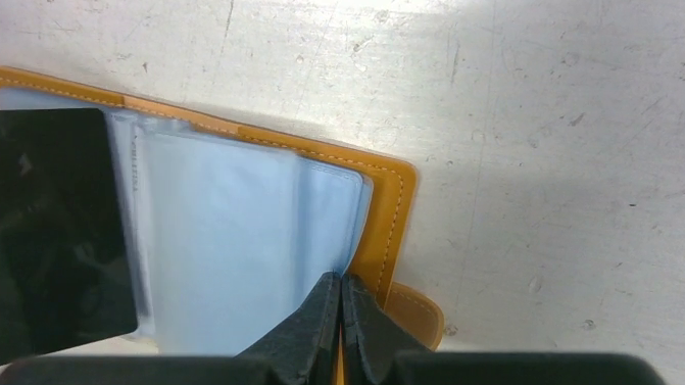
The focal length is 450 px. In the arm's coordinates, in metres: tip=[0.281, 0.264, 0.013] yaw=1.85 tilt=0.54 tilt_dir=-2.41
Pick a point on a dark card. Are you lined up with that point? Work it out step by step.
Dark card: pixel (26, 269)
Spot straight below the gripper: (344, 273)
Gap right in the picture ≈ -0.097 m
Gap up in the picture ≈ 0.008 m
Picture right, in the arm's axes = (cos(yaw), sin(yaw)) = (cos(1.85), sin(1.85)) = (-0.276, 0.961)
Picture up, in the arm's axes = (-sin(yaw), cos(yaw)) = (-0.961, -0.276)
Move = gap right × picture right + gap up × picture up = -0.097 × (-0.276, 0.961) + 0.008 × (-0.961, -0.276) = (0.019, -0.095) m
Target = tip + move = (0.281, 0.264) + (0.019, -0.095) = (0.300, 0.169) m
Length of the move = √(0.019² + (-0.095)²) = 0.097 m
Lined up (within 0.02 m)? 0.097 ≥ 0.02, so no
